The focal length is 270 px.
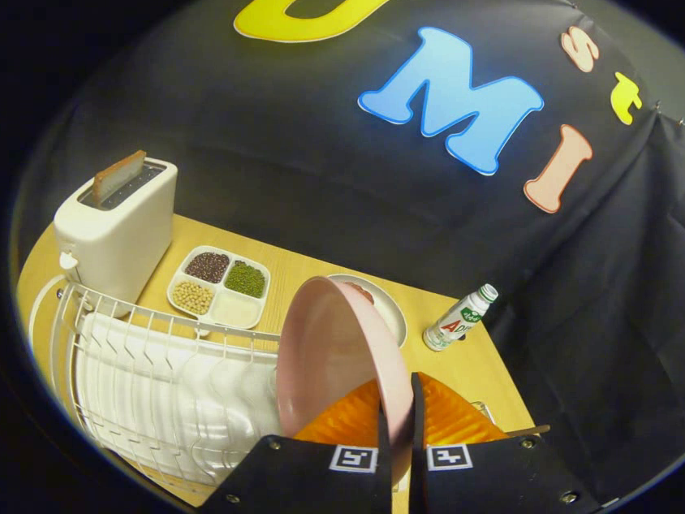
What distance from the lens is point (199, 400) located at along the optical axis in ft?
0.81

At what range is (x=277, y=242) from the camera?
609mm

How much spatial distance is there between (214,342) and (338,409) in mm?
293

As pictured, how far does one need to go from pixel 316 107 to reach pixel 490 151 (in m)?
0.39

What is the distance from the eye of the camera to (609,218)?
1.772 feet

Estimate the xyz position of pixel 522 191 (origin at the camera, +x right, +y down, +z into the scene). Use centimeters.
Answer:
(44.6, -20.5, 54.9)

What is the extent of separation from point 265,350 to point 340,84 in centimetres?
52.4

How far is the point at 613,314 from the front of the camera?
18.36 inches

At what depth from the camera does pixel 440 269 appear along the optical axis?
0.70m

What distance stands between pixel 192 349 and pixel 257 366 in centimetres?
9.7

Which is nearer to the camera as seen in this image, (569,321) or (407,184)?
(407,184)

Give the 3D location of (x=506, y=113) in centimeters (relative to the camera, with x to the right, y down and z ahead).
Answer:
(33.2, -37.8, 42.1)

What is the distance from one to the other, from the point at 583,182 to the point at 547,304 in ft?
1.64

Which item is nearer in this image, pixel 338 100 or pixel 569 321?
pixel 338 100

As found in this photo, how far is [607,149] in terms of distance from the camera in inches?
17.09

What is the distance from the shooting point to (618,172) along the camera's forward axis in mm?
477

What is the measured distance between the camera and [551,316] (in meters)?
0.67

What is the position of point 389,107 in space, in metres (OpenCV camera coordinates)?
(0.071, -0.330, 0.430)

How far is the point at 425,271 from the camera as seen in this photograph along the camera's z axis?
700 mm

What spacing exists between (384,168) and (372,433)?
525 mm

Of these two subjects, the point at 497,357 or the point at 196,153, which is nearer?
the point at 196,153

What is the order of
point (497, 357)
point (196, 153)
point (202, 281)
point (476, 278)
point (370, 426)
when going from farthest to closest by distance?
1. point (476, 278)
2. point (497, 357)
3. point (196, 153)
4. point (202, 281)
5. point (370, 426)

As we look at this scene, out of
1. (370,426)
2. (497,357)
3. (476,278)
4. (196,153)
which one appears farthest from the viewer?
(476,278)
